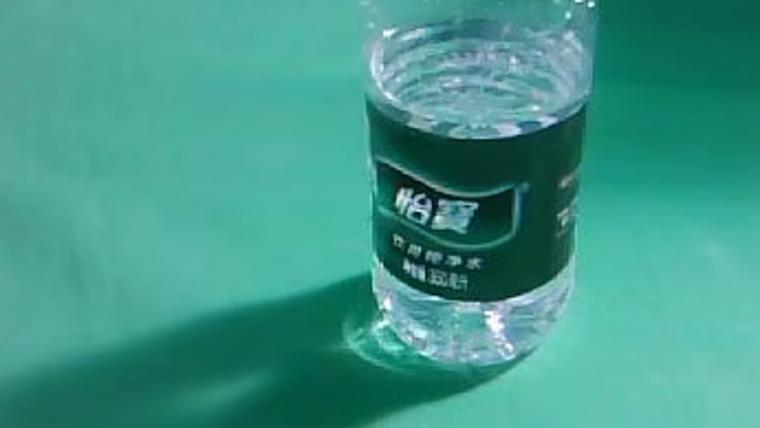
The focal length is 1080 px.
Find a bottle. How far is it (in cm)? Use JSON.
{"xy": [476, 102], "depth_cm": 26.3}
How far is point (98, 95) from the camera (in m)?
0.436
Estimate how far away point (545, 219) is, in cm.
29.1
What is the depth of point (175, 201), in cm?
38.2
